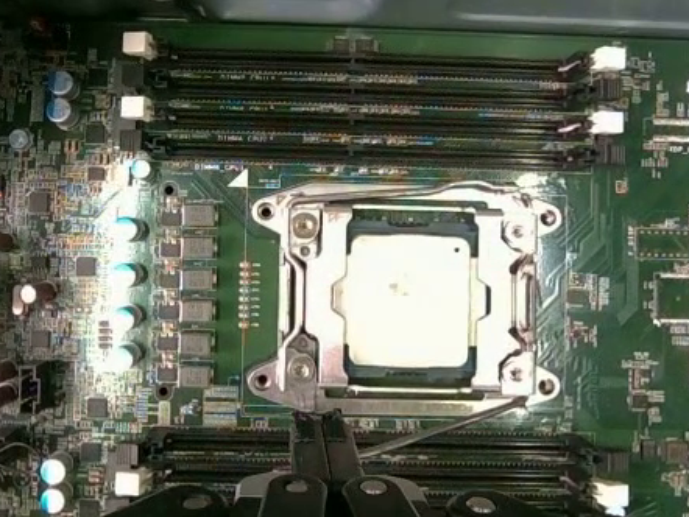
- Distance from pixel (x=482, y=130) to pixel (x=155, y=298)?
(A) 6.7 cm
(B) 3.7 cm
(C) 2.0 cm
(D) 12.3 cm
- (D)
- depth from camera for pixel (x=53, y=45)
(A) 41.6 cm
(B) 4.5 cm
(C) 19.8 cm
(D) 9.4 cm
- (C)
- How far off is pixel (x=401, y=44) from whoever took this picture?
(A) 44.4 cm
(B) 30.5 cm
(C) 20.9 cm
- (C)
